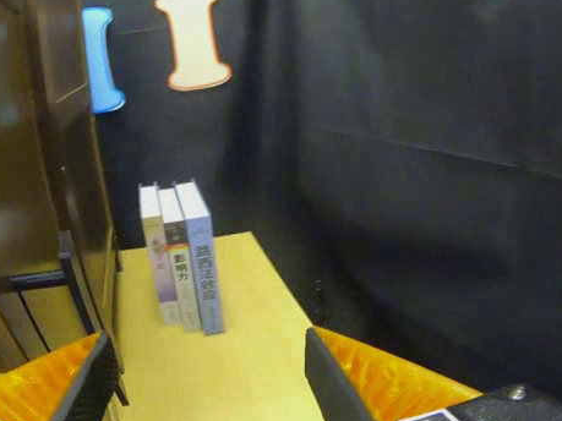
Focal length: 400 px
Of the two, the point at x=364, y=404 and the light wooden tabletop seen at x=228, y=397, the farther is the light wooden tabletop seen at x=228, y=397.
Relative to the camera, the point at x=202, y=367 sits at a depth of 21.7 inches.
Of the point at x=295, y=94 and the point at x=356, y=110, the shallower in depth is the point at x=356, y=110.
